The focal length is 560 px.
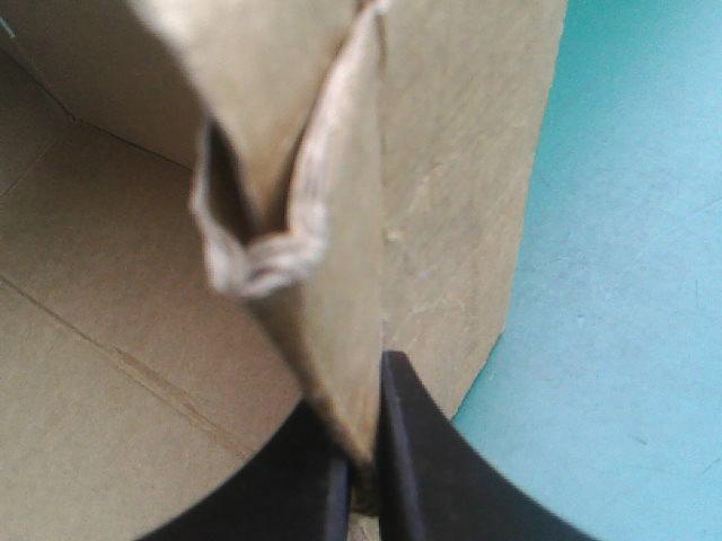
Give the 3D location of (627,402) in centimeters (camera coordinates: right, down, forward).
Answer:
(10.2, 6.1, 21.5)

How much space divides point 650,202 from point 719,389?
83 mm

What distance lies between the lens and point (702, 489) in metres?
0.197

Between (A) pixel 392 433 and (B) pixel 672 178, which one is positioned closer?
(A) pixel 392 433

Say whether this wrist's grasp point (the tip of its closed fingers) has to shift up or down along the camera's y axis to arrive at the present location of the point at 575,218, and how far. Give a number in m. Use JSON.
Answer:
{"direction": "up", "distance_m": 0.044}

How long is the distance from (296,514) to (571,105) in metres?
0.266

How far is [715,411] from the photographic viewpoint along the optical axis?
20.7 centimetres

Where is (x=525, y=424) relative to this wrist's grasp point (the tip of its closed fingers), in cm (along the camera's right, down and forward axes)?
(6.3, 3.8, 9.6)

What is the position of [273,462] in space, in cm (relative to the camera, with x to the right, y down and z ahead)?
(-1.2, 3.0, 7.7)

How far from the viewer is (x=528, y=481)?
209mm

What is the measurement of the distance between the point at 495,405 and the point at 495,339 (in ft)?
0.084

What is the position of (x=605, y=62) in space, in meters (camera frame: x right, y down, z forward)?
(0.126, -0.094, 0.289)

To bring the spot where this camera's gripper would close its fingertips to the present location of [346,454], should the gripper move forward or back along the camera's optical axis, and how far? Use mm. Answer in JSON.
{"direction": "back", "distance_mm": 42}

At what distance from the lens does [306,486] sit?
0.071 m

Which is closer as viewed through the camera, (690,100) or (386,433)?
(386,433)

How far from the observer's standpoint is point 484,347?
21.2 centimetres

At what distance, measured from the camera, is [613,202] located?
0.832 ft

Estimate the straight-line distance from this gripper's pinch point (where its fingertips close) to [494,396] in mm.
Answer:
120

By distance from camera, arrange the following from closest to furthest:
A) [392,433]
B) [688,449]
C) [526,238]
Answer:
[392,433] < [688,449] < [526,238]

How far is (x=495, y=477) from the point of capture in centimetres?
7.4

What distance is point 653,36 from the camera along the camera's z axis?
291 mm

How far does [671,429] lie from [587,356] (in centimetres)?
3.8

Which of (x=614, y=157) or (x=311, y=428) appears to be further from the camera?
(x=614, y=157)

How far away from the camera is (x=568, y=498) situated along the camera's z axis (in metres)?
0.204

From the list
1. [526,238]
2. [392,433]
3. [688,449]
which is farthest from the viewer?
[526,238]

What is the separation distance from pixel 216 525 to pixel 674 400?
8.03 inches
